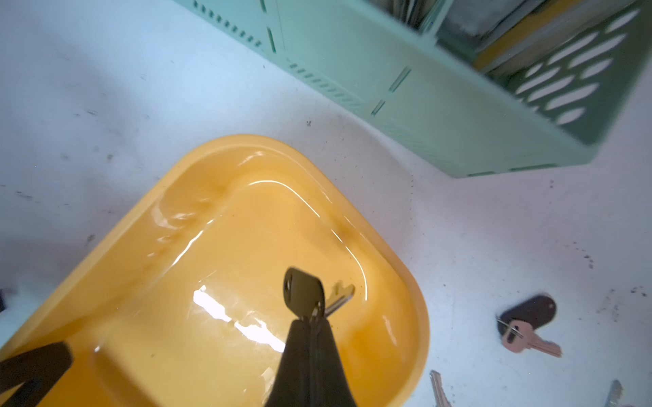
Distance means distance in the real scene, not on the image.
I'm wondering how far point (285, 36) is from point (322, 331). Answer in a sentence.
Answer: The Euclidean distance from point (322, 331) to point (285, 36) measures 6.1 inches.
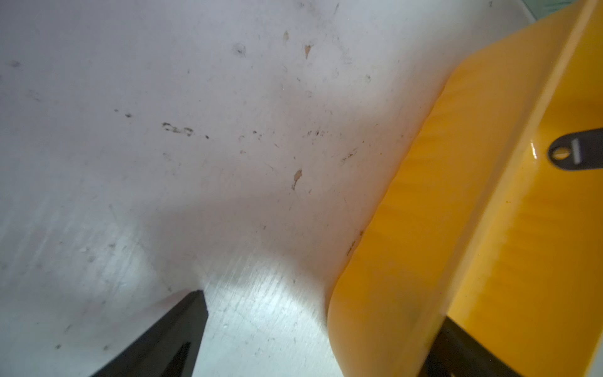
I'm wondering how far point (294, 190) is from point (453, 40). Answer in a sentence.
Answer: The Euclidean distance from point (453, 40) to point (294, 190) measures 5.9 inches.
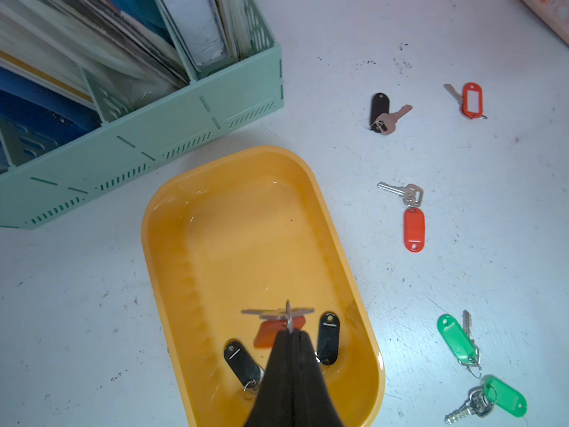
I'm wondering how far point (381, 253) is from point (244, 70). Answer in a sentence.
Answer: The Euclidean distance from point (244, 70) to point (381, 253) measures 8.9 inches.
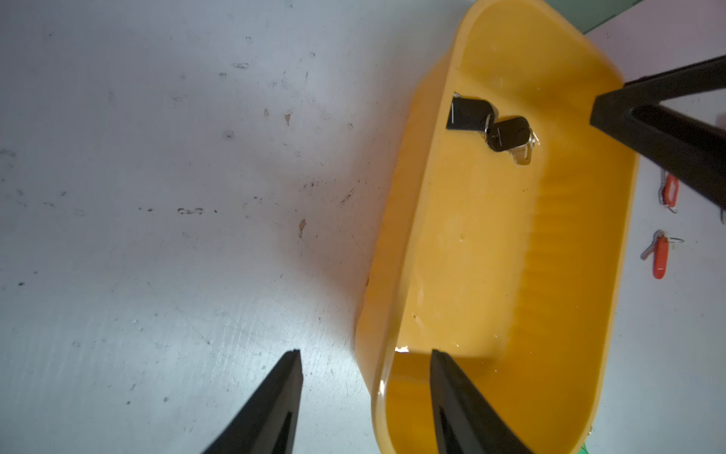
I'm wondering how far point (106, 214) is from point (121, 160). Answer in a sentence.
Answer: The Euclidean distance from point (121, 160) to point (106, 214) measures 1.0 inches.
